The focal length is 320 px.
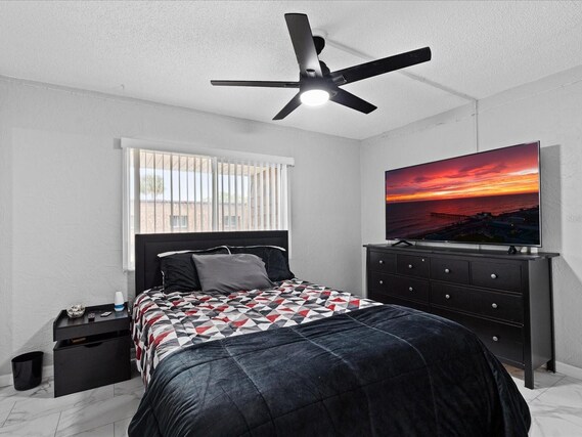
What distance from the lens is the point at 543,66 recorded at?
8.85ft

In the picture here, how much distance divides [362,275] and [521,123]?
2637mm

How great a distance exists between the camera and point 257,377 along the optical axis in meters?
1.25

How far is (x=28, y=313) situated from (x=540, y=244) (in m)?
4.35

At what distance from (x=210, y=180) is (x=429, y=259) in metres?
2.47

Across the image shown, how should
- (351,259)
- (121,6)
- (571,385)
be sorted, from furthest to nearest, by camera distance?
(351,259)
(571,385)
(121,6)

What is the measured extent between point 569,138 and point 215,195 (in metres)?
3.34

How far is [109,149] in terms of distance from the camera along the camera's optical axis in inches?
117

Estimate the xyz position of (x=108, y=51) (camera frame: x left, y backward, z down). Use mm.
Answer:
(1327, -2263, -1212)

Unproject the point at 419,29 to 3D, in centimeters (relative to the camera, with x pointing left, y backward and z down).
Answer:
(-85, -215, -125)

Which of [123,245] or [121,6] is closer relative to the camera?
[121,6]

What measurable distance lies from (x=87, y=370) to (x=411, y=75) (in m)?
3.60

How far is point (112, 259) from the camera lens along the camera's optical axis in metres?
2.95

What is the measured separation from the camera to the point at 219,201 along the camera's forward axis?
3.60 metres

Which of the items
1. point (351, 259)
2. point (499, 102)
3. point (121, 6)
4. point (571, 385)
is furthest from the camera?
point (351, 259)

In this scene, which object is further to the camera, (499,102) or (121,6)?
(499,102)

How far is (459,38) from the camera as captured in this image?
7.42 ft

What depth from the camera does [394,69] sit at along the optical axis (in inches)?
74.3

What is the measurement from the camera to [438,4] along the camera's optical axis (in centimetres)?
192

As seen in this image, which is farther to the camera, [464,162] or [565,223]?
[464,162]

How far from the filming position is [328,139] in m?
4.49

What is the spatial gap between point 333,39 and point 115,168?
2260 millimetres

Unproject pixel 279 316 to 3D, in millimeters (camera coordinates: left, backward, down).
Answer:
(76, -2047, 632)
